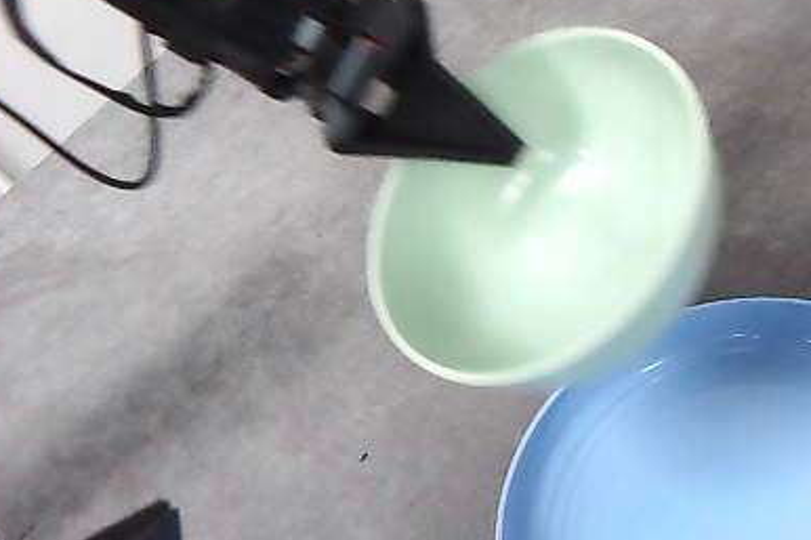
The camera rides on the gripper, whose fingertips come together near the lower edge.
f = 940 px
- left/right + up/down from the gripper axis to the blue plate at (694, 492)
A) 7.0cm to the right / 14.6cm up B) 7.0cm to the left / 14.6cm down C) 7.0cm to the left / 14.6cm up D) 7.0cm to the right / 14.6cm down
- D) 7.0cm to the right / 14.6cm down
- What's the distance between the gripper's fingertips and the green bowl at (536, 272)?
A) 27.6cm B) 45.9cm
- A) 27.6cm
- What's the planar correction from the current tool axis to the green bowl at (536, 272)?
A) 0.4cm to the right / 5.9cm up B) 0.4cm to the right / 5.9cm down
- B) 0.4cm to the right / 5.9cm down
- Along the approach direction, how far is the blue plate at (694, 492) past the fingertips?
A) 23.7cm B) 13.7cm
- A) 23.7cm
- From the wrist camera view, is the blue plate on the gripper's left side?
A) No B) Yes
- A) No
